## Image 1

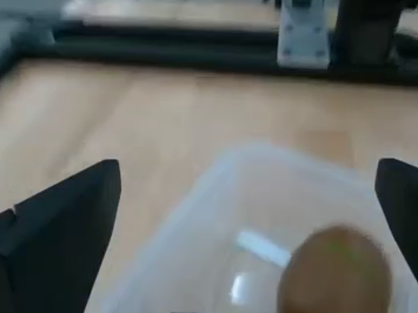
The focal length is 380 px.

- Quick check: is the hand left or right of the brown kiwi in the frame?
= left
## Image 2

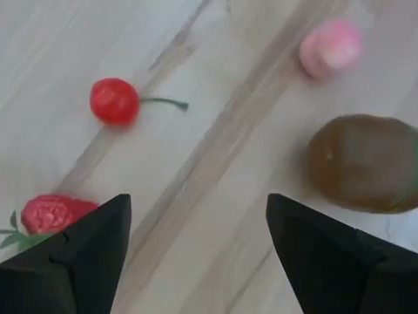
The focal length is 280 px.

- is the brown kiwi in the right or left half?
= right
